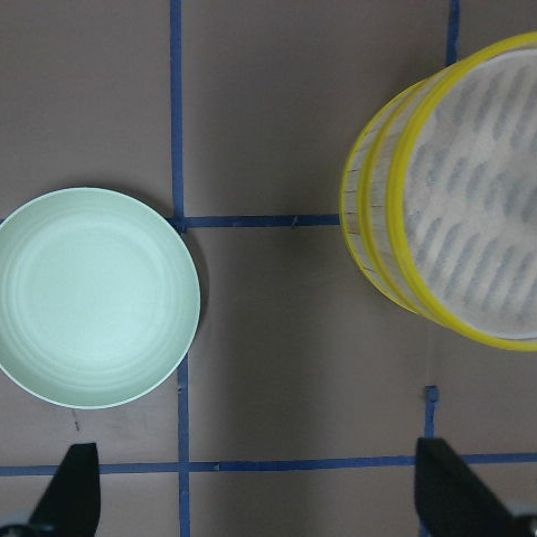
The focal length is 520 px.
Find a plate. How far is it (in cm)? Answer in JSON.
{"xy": [86, 298], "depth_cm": 48.9}
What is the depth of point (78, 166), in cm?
47.7
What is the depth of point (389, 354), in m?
0.50
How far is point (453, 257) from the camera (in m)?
0.40
